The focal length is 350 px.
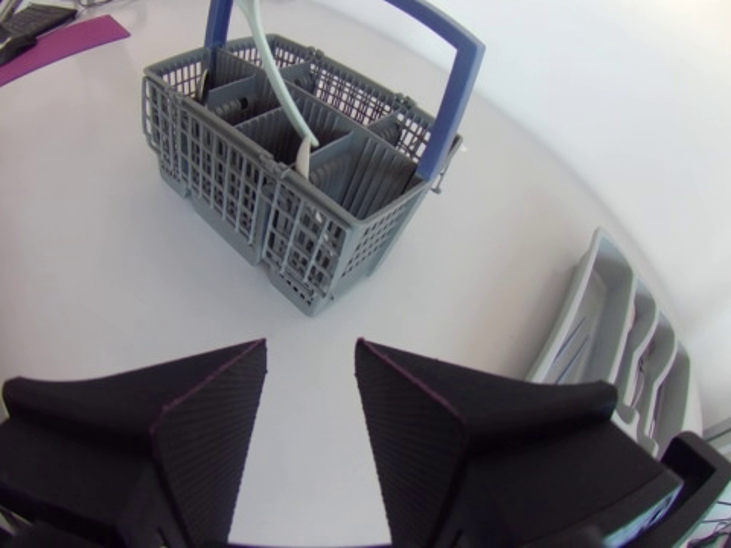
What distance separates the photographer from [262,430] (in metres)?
0.207

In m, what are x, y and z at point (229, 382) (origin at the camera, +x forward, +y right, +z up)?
(0.069, -0.029, -0.024)

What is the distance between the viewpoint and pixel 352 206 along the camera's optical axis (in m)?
0.261

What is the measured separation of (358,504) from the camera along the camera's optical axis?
19.9cm

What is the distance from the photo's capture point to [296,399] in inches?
8.91

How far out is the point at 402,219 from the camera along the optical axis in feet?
0.738

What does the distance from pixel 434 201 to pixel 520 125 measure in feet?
1.380

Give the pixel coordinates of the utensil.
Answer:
[256,37]

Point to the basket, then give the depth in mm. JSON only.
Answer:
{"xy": [296, 180], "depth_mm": 169}

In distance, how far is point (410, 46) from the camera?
703mm

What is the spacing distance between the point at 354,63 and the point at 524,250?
44.4 cm

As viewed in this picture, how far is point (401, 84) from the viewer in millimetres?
553

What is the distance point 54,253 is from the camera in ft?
0.681

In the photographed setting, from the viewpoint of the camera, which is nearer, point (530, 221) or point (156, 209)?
point (156, 209)

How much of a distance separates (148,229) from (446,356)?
0.279m

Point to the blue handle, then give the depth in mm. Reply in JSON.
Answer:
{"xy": [456, 92], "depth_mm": 158}

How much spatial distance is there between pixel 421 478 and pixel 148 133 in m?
0.307

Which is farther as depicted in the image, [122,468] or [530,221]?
[530,221]

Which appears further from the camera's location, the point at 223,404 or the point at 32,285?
the point at 32,285

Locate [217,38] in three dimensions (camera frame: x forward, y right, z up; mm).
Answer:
(225, -120, 202)
